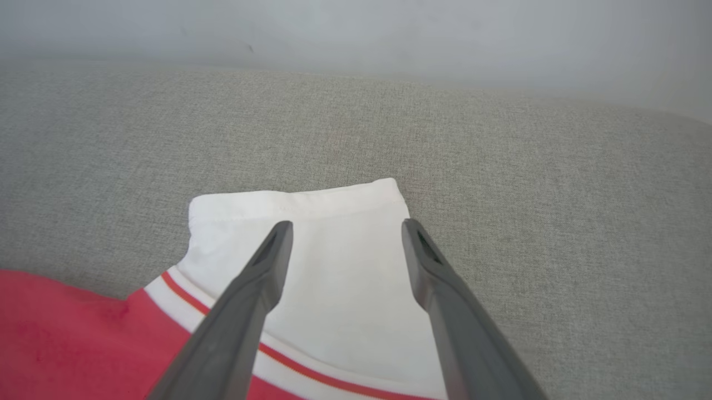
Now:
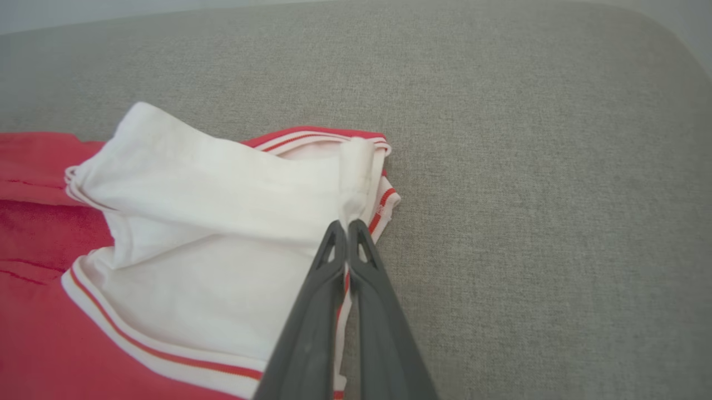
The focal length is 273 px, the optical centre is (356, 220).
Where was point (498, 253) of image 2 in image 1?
out of view
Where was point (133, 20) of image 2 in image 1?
[87, 101]
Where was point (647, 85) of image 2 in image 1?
out of view
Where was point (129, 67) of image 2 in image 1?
[80, 214]
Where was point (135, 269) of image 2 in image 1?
out of view
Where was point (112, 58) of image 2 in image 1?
[56, 185]
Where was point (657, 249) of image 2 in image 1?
out of view
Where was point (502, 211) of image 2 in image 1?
out of view
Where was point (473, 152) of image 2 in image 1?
out of view
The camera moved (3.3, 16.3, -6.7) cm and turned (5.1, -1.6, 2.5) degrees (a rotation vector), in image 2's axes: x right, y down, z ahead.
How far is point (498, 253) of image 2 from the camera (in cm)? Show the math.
Match in image 1: out of view, so can't triangulate
Depth by eye ≈ 14.2 cm
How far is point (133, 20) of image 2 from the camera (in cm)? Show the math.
Match in image 1: (87, 101)
Lens distortion: too large to triangulate
Depth by eye ≈ 30.3 cm
